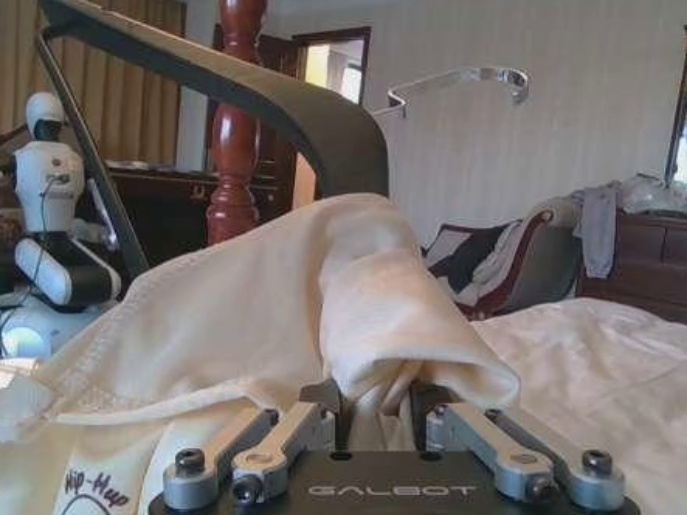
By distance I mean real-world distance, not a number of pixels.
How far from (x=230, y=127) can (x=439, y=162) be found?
3.52 meters

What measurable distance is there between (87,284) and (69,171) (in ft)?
1.77

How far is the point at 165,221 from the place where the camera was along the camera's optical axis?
3.43 meters

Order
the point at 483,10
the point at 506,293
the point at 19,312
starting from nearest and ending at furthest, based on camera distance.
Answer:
the point at 19,312 < the point at 506,293 < the point at 483,10

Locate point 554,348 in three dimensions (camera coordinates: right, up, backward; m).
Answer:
(0.408, -0.176, -1.174)

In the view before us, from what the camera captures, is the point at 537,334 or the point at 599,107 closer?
the point at 537,334

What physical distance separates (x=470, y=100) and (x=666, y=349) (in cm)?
320.1

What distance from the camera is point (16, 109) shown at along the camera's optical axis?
4.62 meters

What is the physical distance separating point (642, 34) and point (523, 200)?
1159 millimetres

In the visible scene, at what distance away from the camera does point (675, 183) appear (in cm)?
312.9

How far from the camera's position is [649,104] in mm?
3392

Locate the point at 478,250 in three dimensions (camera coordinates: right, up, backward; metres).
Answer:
(0.782, 0.040, -3.527)

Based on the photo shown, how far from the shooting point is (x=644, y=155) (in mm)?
3417

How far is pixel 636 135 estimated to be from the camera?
3442 mm

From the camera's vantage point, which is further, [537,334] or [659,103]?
[659,103]

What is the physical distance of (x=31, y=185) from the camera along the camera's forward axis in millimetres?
2495

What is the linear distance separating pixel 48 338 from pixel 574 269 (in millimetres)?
2749

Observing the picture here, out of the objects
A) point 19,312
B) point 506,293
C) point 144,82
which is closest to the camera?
point 19,312

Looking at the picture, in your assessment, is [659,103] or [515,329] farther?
[659,103]

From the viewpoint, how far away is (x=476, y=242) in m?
3.59

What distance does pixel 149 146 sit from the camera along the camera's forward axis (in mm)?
5373

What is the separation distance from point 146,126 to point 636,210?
13.239 feet

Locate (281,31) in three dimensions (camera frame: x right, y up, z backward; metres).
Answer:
(-0.567, 2.064, -5.547)
